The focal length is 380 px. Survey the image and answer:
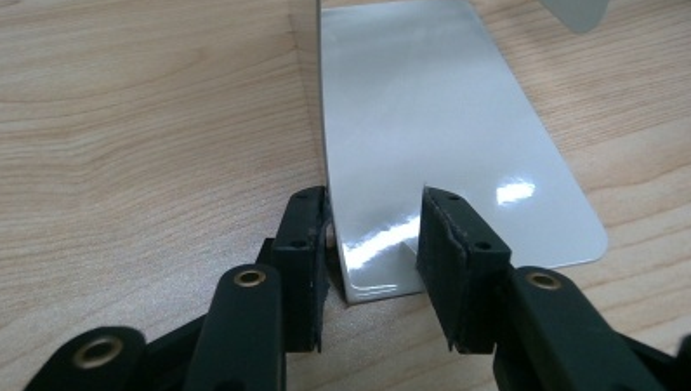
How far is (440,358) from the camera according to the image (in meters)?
0.098

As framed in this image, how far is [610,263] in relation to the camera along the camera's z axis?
0.379 feet

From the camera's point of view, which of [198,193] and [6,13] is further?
[6,13]

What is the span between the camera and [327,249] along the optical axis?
0.113m

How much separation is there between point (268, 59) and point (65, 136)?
0.079 metres

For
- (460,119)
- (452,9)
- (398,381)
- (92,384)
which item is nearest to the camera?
(92,384)

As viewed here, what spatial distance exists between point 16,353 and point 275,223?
0.238 feet

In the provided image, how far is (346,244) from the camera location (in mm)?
113

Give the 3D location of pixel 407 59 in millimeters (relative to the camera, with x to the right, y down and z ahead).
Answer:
(26, -57, 160)

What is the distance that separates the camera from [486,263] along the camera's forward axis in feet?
0.228

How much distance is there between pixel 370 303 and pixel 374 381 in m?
0.020

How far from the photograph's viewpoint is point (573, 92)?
0.510ft

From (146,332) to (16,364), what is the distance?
1.22 inches

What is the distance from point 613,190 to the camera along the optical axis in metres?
0.130

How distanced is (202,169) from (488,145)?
0.101 meters

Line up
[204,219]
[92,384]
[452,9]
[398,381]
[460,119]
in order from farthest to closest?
1. [452,9]
2. [460,119]
3. [204,219]
4. [398,381]
5. [92,384]

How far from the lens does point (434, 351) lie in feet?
0.325

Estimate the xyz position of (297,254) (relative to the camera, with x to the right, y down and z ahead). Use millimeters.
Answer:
(-9, 11, 72)

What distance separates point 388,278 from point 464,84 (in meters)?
0.090

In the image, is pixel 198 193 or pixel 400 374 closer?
pixel 400 374

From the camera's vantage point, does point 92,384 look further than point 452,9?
No

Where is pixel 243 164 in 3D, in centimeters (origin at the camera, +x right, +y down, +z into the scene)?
(-3.4, -1.1, 12.7)

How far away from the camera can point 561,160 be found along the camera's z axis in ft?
0.445
